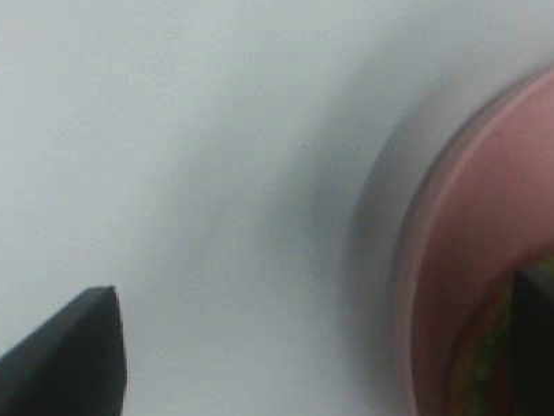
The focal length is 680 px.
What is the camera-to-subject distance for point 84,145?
0.755 ft

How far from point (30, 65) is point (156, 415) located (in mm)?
125

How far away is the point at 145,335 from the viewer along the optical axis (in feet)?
0.79

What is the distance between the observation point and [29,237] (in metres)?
0.23

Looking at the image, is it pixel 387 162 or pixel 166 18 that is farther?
pixel 387 162

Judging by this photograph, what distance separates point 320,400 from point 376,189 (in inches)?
3.16

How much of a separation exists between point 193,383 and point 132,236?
56mm

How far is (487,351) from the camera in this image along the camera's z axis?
23.6cm

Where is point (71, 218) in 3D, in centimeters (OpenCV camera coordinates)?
(-6.8, 0.3, 23.2)

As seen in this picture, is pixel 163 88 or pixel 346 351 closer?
pixel 163 88

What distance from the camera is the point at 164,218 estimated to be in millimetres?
239

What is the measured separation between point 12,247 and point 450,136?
161 millimetres

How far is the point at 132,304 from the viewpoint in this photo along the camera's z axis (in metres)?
0.24

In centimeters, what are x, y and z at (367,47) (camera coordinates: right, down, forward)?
(3.4, -6.0, 25.0)

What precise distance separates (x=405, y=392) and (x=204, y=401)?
0.07 metres

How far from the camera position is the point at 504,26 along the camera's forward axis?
10.37 inches

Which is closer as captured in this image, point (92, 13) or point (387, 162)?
point (92, 13)

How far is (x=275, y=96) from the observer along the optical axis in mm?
244

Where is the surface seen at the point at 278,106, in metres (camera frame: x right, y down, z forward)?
(0.000, -0.037, 0.244)

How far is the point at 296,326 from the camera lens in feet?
0.83
